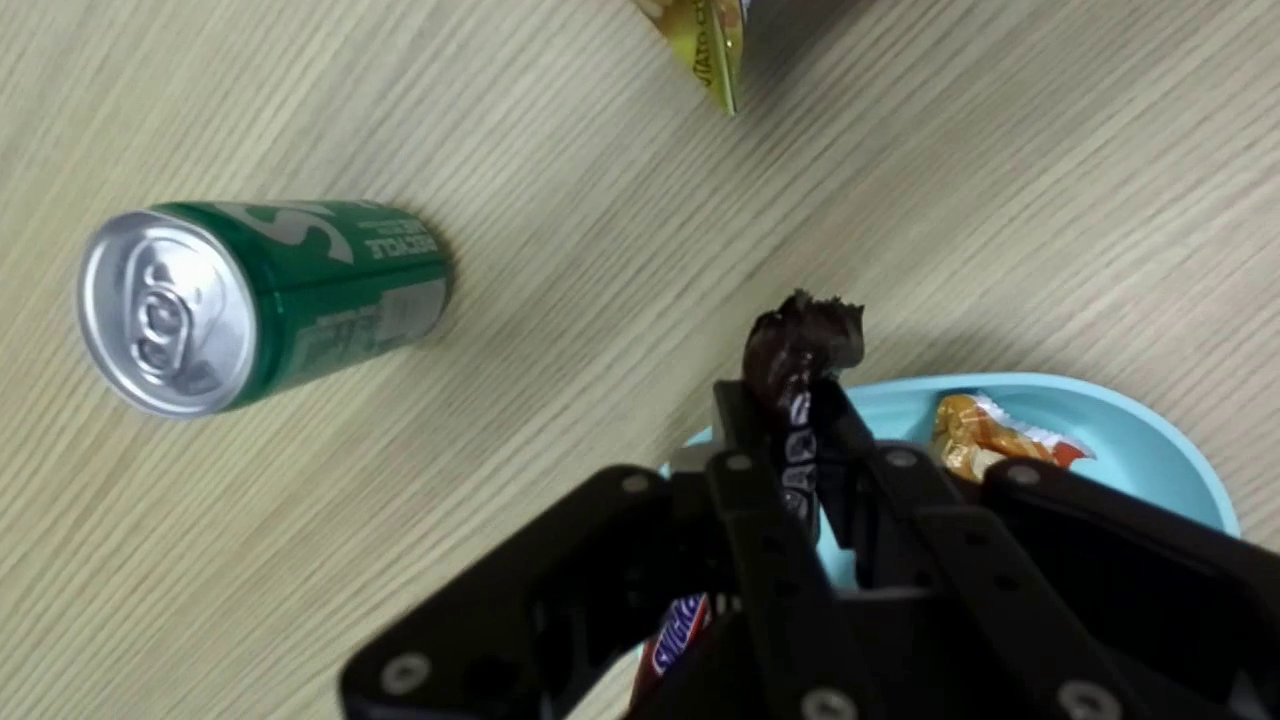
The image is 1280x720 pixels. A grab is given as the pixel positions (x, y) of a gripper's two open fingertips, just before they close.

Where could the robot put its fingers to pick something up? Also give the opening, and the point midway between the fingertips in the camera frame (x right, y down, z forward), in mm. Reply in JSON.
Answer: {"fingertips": [[223, 167], [286, 429]], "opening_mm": 77, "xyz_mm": [-113, -14, 212]}

